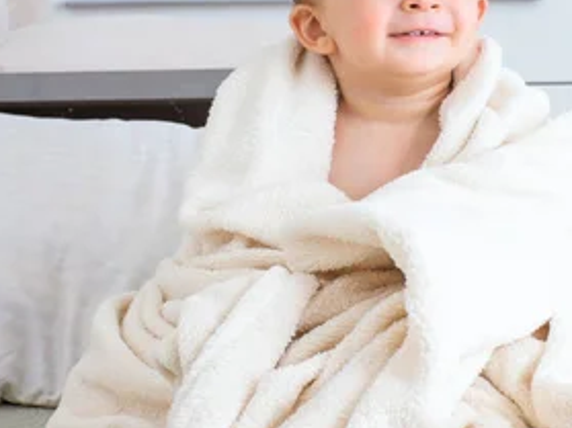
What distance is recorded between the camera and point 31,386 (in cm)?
179

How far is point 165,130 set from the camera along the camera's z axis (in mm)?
2002

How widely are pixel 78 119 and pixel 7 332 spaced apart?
1.30ft

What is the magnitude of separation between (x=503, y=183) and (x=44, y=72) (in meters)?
1.15

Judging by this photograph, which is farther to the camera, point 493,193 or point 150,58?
point 150,58

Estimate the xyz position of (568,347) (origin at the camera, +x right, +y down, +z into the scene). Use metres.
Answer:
(0.21, 0.10, 1.39)

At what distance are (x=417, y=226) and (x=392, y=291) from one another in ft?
0.29

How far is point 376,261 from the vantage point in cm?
144

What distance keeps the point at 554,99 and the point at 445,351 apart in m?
2.09

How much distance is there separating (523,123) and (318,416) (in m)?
0.38

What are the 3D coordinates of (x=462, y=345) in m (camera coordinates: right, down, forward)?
(0.13, 0.09, 1.31)

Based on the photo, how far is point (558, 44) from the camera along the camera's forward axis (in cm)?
333

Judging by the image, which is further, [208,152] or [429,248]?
[208,152]

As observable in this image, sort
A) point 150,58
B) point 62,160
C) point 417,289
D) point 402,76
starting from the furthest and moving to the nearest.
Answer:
point 150,58
point 62,160
point 402,76
point 417,289

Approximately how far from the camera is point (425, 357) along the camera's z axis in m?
1.29

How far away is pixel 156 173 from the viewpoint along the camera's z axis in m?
1.93

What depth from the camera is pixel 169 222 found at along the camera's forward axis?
188cm

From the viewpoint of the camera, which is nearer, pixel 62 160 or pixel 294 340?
pixel 294 340

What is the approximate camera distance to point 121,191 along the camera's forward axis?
190cm

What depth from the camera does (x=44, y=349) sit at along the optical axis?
181cm

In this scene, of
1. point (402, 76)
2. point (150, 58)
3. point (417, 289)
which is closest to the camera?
point (417, 289)

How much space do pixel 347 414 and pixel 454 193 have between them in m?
0.22

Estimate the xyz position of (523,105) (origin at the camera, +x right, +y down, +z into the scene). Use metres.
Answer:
(0.20, -0.09, 1.56)
